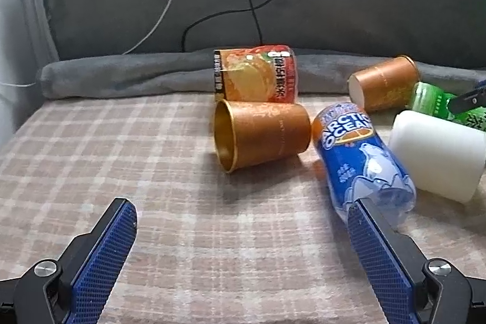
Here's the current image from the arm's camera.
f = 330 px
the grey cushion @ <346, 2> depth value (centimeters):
43
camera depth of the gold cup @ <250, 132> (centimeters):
28
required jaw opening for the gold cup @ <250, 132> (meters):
0.06
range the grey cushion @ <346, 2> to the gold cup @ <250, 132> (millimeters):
272
